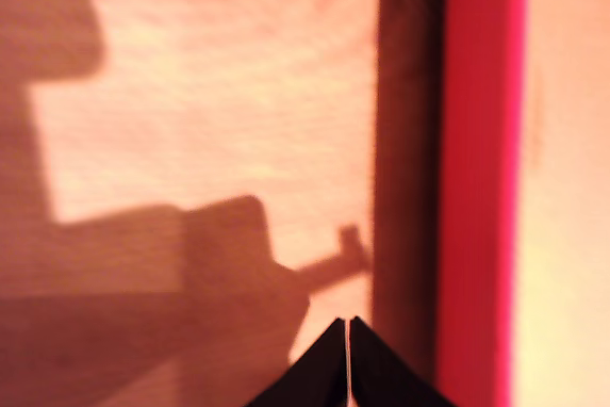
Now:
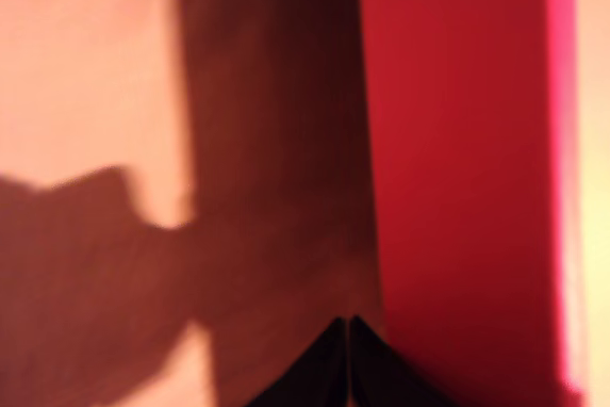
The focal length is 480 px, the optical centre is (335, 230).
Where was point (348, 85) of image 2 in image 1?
hidden
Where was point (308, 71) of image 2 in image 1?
hidden
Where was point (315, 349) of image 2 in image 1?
on the gripper
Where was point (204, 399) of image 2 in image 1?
hidden
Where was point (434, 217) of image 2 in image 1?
moved
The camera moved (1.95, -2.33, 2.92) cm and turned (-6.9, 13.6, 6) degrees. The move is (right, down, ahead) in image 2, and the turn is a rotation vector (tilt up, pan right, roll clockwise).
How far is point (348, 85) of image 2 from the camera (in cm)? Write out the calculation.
Match in image 1: hidden, so can't triangulate
Depth by eye ≈ 21.2 cm
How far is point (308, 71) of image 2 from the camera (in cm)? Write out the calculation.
Match in image 1: hidden, so can't triangulate
Depth by eye ≈ 19.2 cm
